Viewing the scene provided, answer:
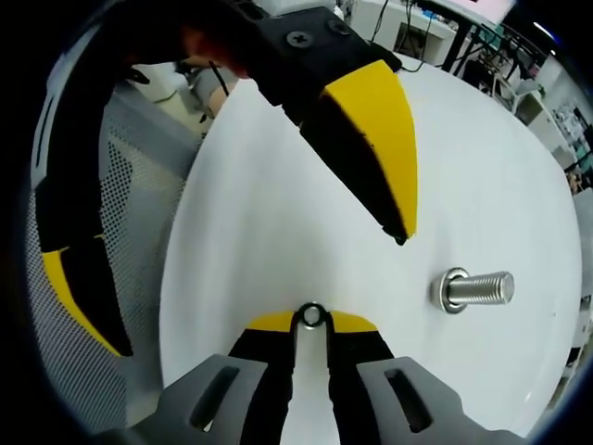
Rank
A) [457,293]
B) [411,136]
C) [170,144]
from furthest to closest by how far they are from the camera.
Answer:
1. [170,144]
2. [457,293]
3. [411,136]

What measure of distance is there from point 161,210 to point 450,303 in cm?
25.5

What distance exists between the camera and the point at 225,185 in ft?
0.496

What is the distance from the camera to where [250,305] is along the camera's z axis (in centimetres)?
12.5

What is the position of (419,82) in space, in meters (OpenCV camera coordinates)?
(0.176, -0.221, 0.198)

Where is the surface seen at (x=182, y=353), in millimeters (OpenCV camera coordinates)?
(-98, 103, 113)

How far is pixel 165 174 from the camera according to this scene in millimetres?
155

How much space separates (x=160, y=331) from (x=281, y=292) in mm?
117

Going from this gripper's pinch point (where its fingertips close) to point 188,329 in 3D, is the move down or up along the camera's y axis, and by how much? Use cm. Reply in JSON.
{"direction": "down", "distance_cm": 1.8}

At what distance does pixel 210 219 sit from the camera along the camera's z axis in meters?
0.143

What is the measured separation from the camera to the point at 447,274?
0.358 ft

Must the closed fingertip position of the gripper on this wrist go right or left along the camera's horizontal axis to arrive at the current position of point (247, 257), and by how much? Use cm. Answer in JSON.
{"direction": "left", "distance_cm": 4.3}

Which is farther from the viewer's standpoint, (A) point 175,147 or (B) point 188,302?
(A) point 175,147

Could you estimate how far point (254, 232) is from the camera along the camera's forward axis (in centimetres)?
13.9

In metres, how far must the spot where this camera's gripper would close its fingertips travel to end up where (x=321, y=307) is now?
0.012

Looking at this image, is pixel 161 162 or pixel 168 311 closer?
pixel 168 311

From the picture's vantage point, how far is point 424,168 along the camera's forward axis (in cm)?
15.2

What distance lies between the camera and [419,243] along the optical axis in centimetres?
13.3

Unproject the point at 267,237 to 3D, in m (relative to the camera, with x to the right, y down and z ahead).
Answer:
(-0.026, 0.008, 0.138)

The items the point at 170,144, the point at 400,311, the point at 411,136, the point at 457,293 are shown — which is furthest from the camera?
the point at 170,144

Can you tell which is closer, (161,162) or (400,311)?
(400,311)

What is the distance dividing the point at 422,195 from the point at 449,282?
7.6cm

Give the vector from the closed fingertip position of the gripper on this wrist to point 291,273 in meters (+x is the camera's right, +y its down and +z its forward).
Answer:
(-0.012, -0.031, 0.005)

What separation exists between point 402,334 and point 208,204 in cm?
18.1

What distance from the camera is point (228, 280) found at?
0.130 meters
